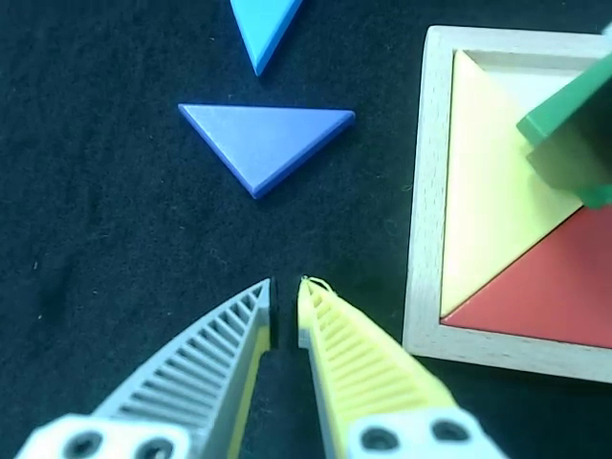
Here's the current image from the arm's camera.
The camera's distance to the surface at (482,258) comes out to 0.14m.
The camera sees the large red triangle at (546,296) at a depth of 0.14m.
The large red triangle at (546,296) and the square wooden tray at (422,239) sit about 0.04m from each other.
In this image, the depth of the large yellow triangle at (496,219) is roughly 0.15m.
